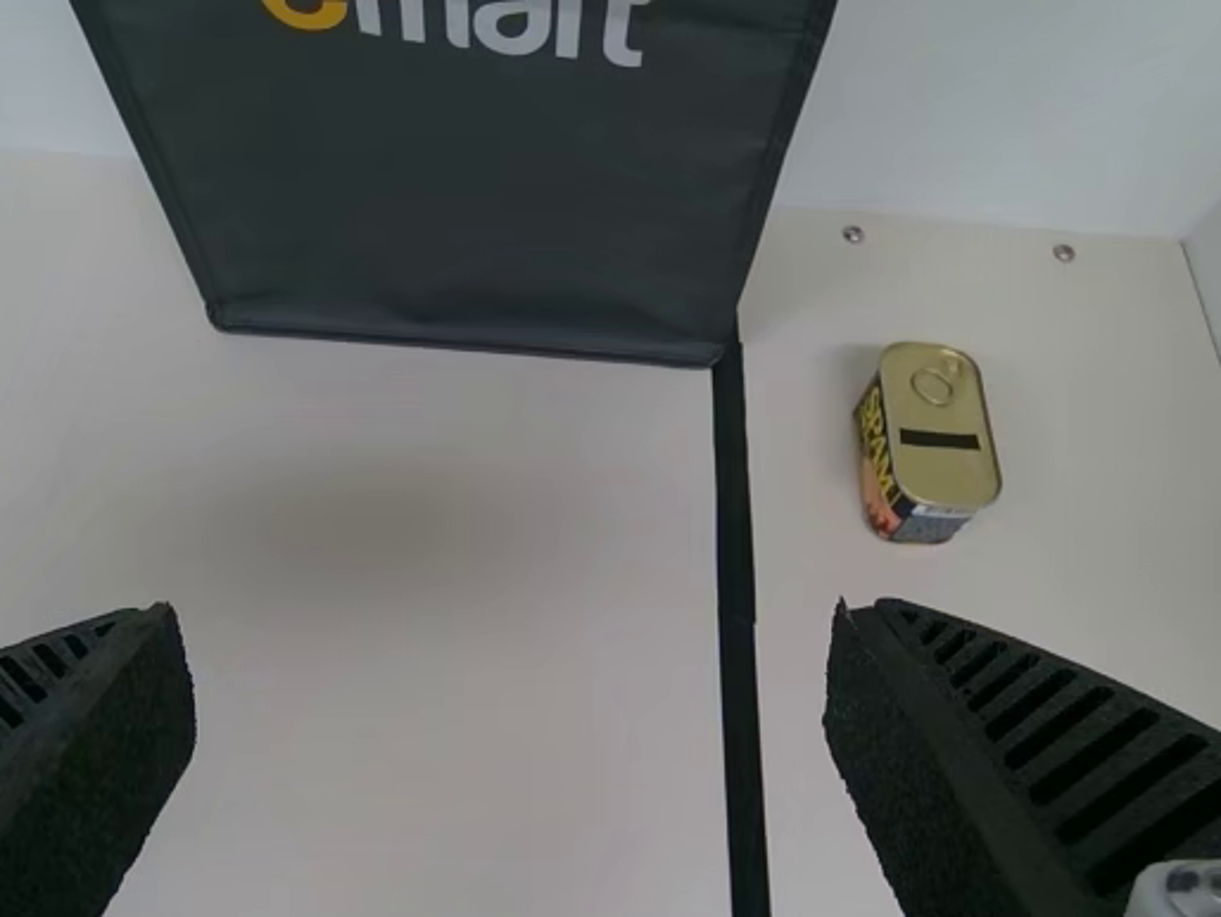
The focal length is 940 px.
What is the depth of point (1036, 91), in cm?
52.2
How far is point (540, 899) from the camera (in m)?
0.409
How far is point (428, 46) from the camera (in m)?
0.370
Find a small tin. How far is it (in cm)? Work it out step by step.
Pixel: (932, 473)
Edge pixels: (920, 346), (936, 543)
Size in the image = sqrt((936 - 920)**2 + (543 - 346)**2) = 198 px
Physical size ~ 10.6 cm
Depth = focal length * physical size / size in the image = 940 * 10.6 / 198 = 50.3 cm
